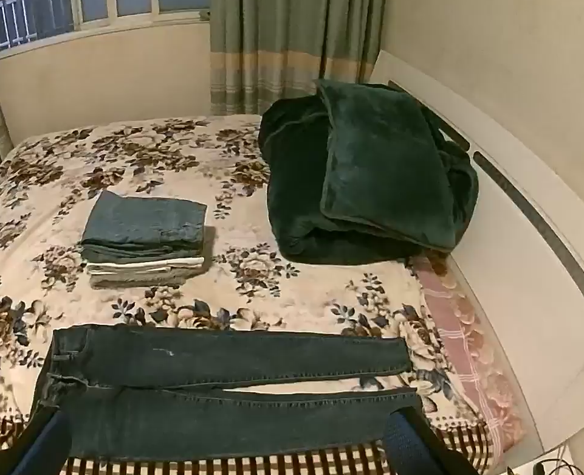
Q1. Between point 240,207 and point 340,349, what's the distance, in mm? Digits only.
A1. 605

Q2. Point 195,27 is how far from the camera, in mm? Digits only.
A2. 1680

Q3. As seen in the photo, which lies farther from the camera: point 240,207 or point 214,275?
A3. point 240,207

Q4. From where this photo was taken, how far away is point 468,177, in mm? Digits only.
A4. 1107

